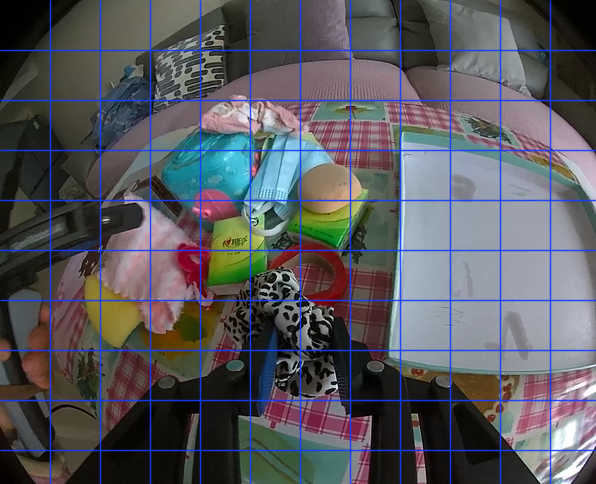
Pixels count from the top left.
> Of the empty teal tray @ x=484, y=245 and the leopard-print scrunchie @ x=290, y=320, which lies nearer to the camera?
the leopard-print scrunchie
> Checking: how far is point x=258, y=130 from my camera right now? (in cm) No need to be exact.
18 centimetres
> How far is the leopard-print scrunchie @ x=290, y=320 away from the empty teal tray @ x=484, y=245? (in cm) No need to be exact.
18 centimetres
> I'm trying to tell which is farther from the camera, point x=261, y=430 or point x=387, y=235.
point x=387, y=235
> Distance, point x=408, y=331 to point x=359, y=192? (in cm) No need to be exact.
11 centimetres
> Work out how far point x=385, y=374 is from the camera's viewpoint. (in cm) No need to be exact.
7 centimetres
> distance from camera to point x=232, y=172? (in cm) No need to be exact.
17 centimetres
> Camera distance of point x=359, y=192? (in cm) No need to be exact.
17 centimetres
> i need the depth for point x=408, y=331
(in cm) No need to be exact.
14 centimetres
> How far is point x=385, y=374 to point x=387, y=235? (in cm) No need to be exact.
14 centimetres
